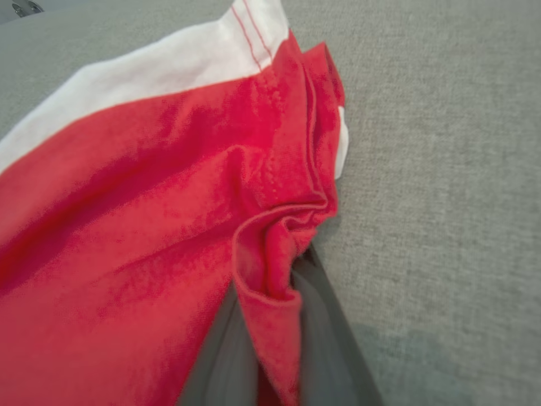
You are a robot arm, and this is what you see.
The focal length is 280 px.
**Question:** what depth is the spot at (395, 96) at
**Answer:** Estimated at 11.2cm.

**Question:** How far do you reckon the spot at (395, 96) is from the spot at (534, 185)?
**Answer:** Roughly 5.7cm in a straight line.

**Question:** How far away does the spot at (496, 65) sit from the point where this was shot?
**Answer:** Somewhere near 10.9cm.

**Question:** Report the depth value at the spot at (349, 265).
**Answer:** The depth is 8.8cm.

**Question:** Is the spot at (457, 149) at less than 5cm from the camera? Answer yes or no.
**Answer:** No.

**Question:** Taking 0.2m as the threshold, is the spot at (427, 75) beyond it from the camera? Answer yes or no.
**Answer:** No.

